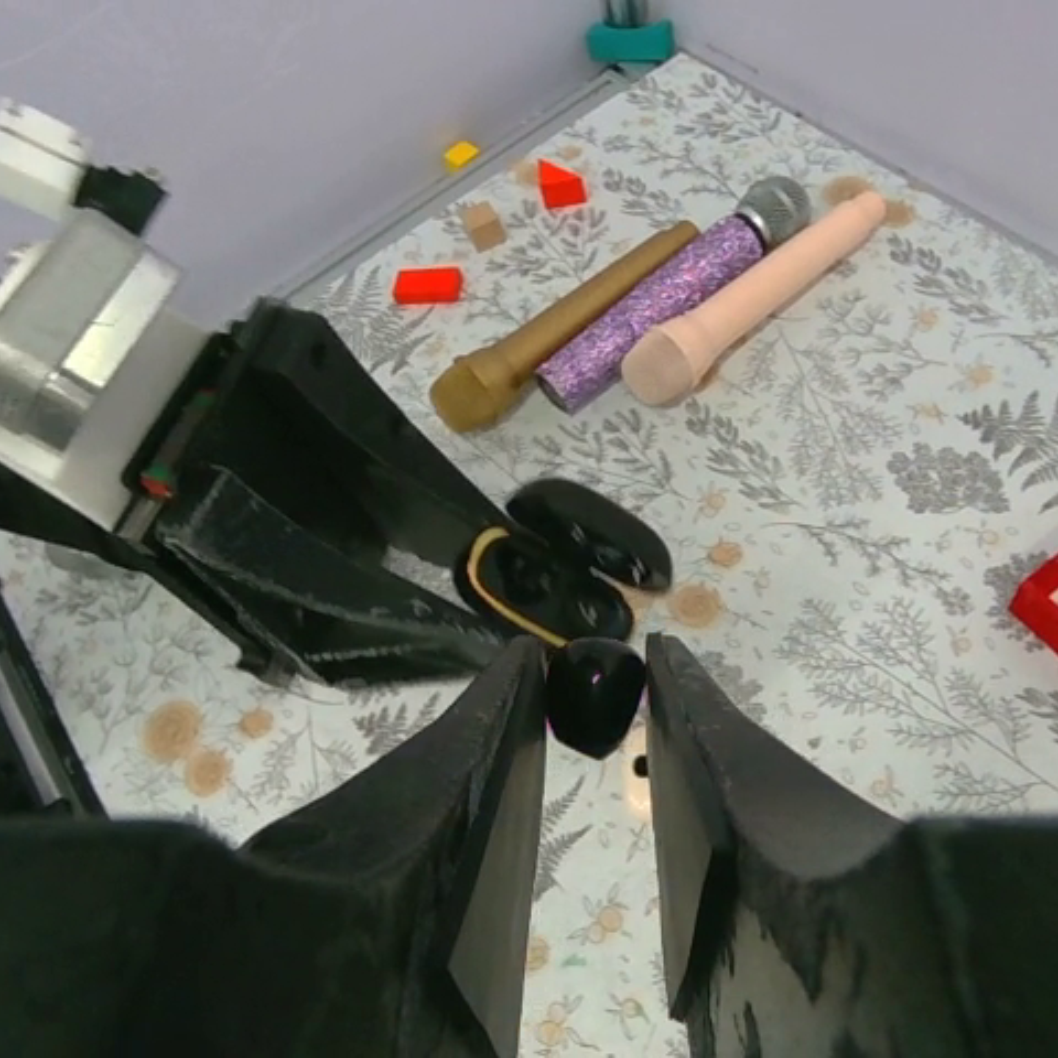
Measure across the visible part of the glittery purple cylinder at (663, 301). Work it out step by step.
Actual size ~ 19.1 cm
Endpoints: (549, 398), (753, 227)
Apparent size = sqrt((753 - 549)**2 + (398 - 227)**2) = 266 px
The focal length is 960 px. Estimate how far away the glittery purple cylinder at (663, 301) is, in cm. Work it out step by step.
Depth = focal length * actual size / apparent size = 960 * 19.1 / 266 = 68.9 cm
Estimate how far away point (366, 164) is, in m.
0.830
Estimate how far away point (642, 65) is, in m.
0.871
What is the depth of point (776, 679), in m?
0.541
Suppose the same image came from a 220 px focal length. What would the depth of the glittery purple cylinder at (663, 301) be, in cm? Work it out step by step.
Depth = focal length * actual size / apparent size = 220 * 19.1 / 266 = 15.8 cm
